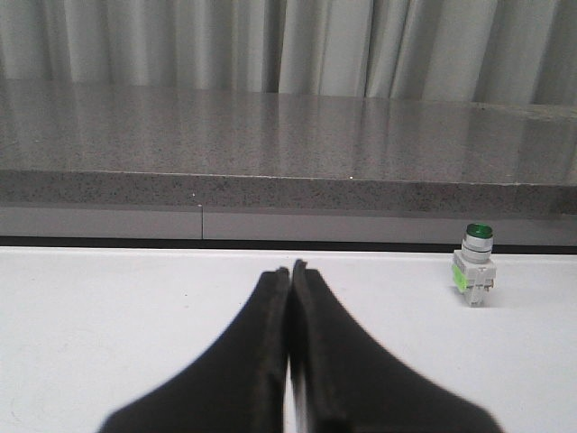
- Please determine how far apart point (220, 225) and point (71, 203) are. Give it in cm.
- About 17.0 cm
- I'm wondering how far point (477, 35) is from point (31, 164). Give it in cm.
- About 103.0 cm
- Which one's further back, point (477, 35) or point (71, 203)?
- Point (477, 35)
- How far is it from point (157, 238) over to point (330, 344)? Give it in cm.
- About 49.5 cm
- So how far away from us is point (220, 225) in this picture? Give it in cm.
- About 53.9 cm
